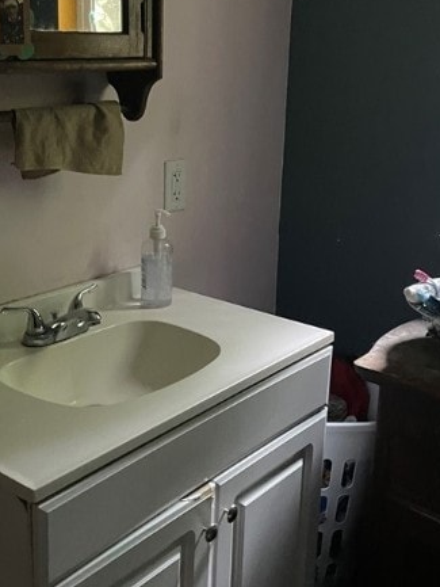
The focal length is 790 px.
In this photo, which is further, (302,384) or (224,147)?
(224,147)

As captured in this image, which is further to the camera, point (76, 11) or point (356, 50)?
point (356, 50)

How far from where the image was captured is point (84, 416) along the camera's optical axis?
3.99ft

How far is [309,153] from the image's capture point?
2.17 metres

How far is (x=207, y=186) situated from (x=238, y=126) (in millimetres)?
187

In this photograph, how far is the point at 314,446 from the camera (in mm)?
1671

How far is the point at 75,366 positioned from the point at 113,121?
48 centimetres

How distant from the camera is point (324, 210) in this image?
2.18m

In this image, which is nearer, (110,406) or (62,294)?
(110,406)

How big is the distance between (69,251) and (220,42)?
65 cm

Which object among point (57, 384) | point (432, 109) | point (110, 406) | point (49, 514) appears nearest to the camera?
point (49, 514)

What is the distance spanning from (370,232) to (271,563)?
90cm

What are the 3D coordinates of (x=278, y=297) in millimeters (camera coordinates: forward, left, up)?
(2336, -171, -11)

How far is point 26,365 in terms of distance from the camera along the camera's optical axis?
145cm

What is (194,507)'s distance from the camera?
4.38ft

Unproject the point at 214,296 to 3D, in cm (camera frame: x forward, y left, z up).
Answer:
(209, 1, -1)

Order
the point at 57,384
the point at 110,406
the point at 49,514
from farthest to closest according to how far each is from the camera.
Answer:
the point at 57,384
the point at 110,406
the point at 49,514

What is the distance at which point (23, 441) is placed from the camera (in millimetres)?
1141

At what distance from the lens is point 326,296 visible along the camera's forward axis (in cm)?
222

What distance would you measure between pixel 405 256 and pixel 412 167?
23 cm

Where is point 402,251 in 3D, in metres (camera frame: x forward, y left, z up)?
(2.05, -0.47, 0.11)

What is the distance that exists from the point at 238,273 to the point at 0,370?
0.91 m

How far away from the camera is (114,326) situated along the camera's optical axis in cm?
162
